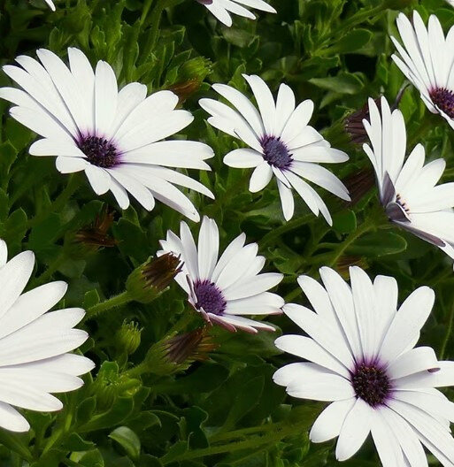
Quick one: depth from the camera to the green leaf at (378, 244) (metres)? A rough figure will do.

0.48

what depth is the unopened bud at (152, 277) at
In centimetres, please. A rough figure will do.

38

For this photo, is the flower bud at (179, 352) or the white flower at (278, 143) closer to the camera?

flower bud

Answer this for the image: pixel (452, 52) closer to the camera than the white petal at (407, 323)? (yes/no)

No

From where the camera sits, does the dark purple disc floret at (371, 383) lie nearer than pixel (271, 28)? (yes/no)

Yes

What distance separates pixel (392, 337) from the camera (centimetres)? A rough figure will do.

38

